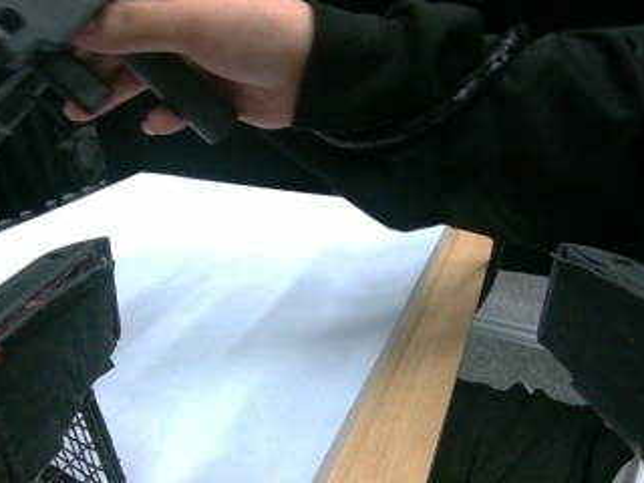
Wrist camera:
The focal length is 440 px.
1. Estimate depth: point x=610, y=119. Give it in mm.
240 mm
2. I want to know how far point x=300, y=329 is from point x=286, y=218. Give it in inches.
8.6 in
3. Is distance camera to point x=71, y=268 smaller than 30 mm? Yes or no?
No
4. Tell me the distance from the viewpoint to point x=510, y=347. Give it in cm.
124.7 cm
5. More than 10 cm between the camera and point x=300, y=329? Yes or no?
Yes
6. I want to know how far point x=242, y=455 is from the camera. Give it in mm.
237 mm
